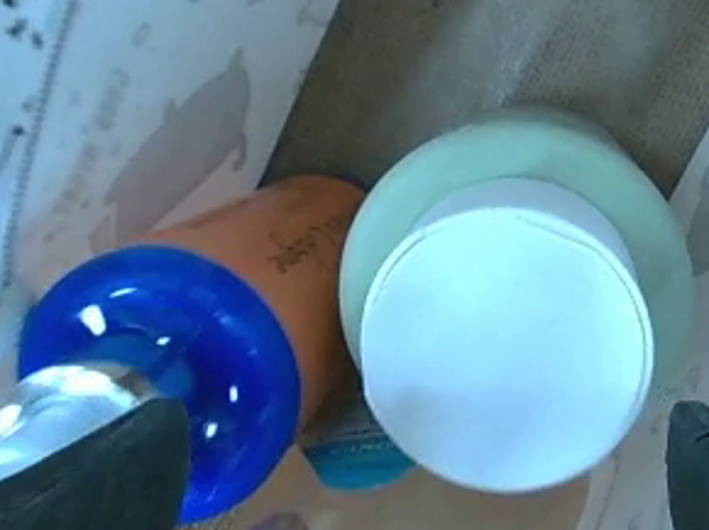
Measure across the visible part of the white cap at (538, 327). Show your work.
Physical span ≈ 4.6 cm
Edge pixels: (365, 385), (641, 293)
Span in the image = √((641 − 365)² + (385 − 293)²) = 291 px
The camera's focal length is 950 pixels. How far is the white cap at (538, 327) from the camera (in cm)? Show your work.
Distance from the camera = focal length × physical span ÷ span in the image = 950 × 4.6 ÷ 291 = 15.0 cm
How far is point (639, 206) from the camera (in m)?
0.18
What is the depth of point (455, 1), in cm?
28.6
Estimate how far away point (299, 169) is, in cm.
30.4
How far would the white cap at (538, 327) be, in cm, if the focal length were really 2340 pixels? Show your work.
Distance from the camera = focal length × physical span ÷ span in the image = 2340 × 4.6 ÷ 291 = 37.0 cm
